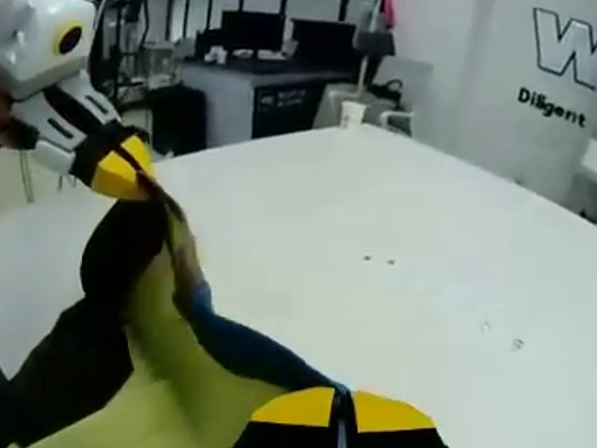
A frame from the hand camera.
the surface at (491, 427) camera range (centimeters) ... 24
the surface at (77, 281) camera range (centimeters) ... 37
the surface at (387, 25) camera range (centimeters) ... 220
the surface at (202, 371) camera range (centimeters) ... 27
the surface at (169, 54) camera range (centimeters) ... 478
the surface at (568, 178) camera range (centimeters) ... 184
